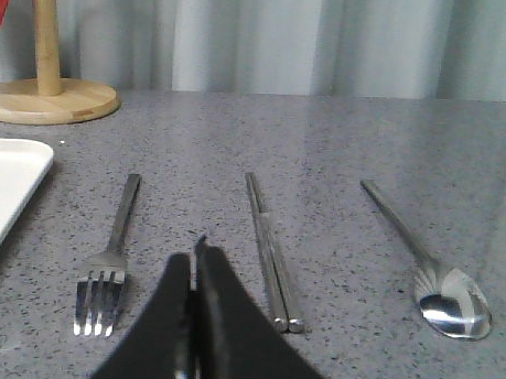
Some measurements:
If things can only be pushed rightward in the camera's view, which of the spoon near [451, 301] or the fork near [98, 292] should be pushed to widen the gap between them?
the spoon
Would a block dropped immediately to the image-left of the fork near [98, 292] crowd the space between the fork near [98, 292] and the spoon near [451, 301]?
no
